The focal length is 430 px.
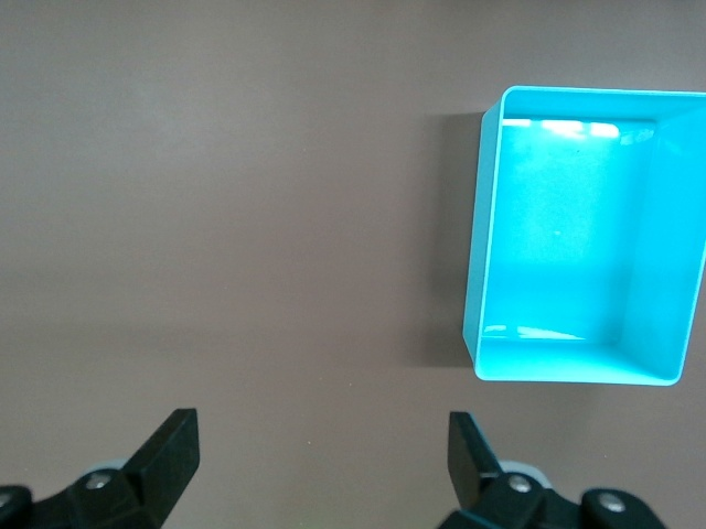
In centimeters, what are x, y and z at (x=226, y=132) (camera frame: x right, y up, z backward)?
(-16.2, 16.8, -53.5)

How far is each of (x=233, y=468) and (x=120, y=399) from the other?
19.2 cm

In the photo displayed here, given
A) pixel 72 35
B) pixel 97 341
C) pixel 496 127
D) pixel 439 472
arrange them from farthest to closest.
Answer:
1. pixel 439 472
2. pixel 97 341
3. pixel 72 35
4. pixel 496 127

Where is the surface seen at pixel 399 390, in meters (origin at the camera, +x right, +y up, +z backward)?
(0.063, -0.177, -0.605)

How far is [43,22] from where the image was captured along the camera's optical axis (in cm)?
51.0

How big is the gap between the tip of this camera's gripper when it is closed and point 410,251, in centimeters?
41.7

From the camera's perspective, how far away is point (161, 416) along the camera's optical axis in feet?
2.017

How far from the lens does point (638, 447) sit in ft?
2.036

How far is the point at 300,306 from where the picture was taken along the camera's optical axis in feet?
1.904

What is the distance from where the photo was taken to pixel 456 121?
53.1cm

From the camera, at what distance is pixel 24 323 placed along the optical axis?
58.7 cm

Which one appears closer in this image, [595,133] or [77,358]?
[595,133]

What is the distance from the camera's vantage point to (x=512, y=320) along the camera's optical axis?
0.580m

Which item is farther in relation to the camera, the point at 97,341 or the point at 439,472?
the point at 439,472

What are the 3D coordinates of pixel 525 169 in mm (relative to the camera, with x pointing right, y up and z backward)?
(216, 124, -541)

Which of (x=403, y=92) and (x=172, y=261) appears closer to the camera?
(x=403, y=92)

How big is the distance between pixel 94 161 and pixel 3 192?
12.9 centimetres

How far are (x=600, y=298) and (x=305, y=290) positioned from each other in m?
0.399

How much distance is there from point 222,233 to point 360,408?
31.1 cm

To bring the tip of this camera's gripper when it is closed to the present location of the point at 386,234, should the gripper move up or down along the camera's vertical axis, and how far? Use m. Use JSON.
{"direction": "up", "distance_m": 0.102}

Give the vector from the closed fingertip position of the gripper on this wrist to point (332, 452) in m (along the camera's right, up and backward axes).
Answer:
(-0.023, -0.215, -0.462)

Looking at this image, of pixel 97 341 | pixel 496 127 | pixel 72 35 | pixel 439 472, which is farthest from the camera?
pixel 439 472

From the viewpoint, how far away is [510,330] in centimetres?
58.3

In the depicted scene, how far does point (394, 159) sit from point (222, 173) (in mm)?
220

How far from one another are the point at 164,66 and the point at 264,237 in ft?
0.788

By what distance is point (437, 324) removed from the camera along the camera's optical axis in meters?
0.585

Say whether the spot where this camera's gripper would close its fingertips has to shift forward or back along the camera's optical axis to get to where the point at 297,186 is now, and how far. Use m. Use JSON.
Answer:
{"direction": "forward", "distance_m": 0.384}
